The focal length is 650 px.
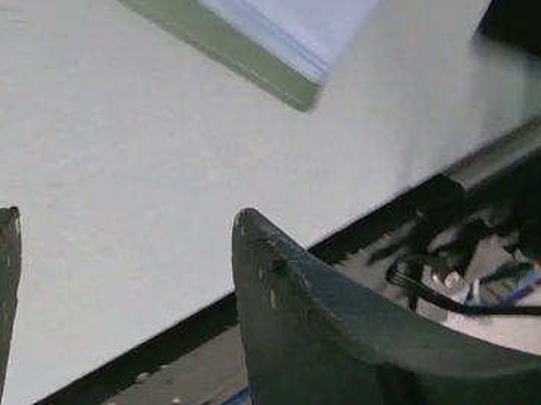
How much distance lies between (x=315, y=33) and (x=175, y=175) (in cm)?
7.0

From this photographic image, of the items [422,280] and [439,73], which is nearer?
[439,73]

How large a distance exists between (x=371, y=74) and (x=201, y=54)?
8.8cm

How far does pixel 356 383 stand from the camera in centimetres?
7.2

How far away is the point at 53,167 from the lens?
197mm

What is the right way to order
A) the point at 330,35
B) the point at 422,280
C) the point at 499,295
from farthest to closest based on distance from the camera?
the point at 499,295 > the point at 422,280 > the point at 330,35

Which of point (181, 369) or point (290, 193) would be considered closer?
point (290, 193)

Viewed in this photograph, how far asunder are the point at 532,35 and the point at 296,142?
0.435ft

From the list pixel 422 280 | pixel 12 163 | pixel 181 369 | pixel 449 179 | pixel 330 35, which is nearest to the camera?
pixel 12 163

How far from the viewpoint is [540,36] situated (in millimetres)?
141

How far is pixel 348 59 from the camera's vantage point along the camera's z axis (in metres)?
0.258

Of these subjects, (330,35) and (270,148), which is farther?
(270,148)

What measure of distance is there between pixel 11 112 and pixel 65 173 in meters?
0.032

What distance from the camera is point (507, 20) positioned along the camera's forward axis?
0.460ft

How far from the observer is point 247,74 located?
0.740ft

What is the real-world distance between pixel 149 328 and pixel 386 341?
0.209m

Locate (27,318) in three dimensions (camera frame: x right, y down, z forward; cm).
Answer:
(-8.8, 4.3, 22.7)

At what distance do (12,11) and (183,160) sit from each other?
88mm

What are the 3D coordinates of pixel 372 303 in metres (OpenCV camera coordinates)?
(0.014, 0.014, 0.098)

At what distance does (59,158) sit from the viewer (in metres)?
0.196

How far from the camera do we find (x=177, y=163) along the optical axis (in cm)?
23.0

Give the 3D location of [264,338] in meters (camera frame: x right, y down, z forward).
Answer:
(-0.002, 0.023, 0.116)

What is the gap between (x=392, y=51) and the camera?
0.272 m
